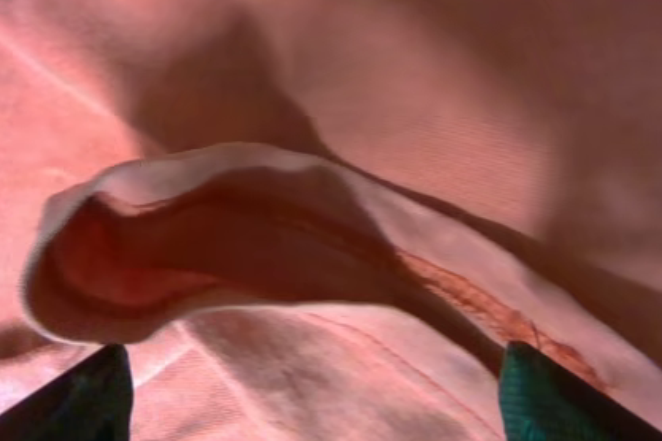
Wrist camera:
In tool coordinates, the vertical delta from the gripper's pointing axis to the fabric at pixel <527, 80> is 5 centimeters up.
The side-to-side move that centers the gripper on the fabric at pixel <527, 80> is 4 centimeters right.
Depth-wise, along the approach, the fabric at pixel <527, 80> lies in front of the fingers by 3 centimeters.
